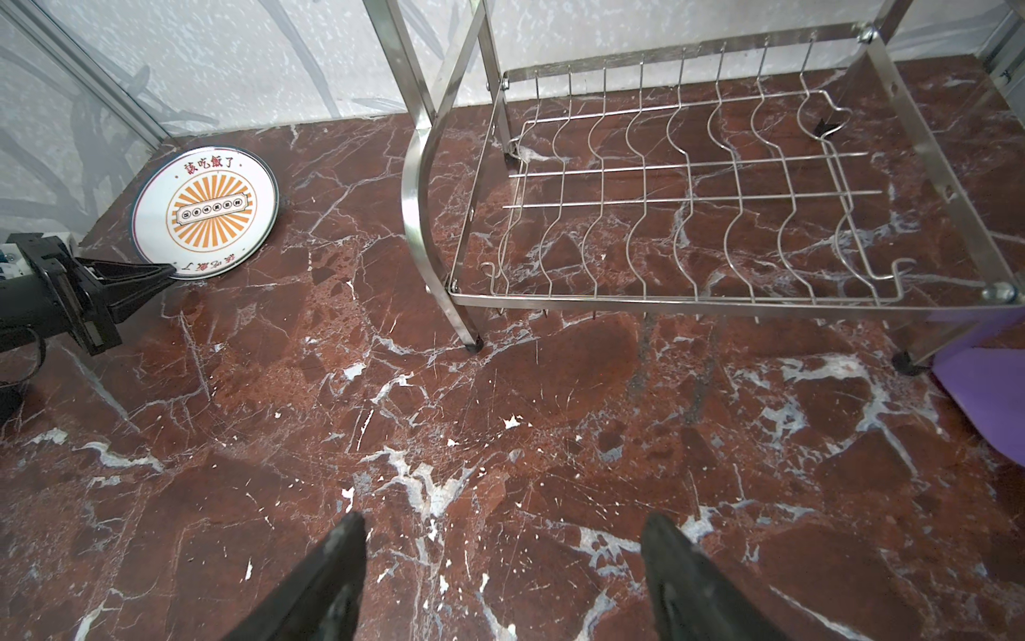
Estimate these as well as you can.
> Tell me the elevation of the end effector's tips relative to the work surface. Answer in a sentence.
I'd estimate 17.4 cm.
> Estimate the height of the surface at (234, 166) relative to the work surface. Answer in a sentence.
Its height is 3.2 cm.
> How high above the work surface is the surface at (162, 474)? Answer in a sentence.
Its height is 0.0 cm.
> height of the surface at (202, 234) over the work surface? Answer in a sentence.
It's 1.6 cm up.
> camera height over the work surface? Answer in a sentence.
The camera is at 27.9 cm.
